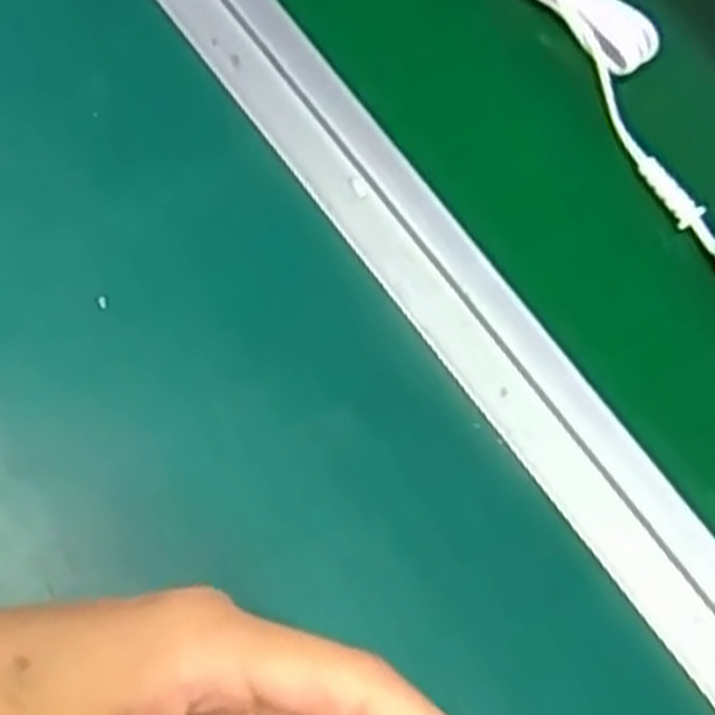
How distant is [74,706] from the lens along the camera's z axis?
21.4 cm

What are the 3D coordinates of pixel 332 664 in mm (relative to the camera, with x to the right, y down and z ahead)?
(-5, 66, 227)

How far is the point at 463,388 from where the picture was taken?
1.322ft

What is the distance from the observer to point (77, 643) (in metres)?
0.223

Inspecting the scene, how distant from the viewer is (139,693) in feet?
0.712

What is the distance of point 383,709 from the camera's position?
0.749 feet

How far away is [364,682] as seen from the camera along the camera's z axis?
0.747ft

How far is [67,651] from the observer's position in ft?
0.728

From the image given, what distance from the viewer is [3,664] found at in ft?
0.724

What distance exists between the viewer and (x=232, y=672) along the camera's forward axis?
22.1cm

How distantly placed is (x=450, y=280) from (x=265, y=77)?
0.106 m

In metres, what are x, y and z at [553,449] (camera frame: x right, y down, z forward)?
(0.068, 0.035, 0.402)

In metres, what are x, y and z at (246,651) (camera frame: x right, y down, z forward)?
(-0.023, 0.062, 0.223)
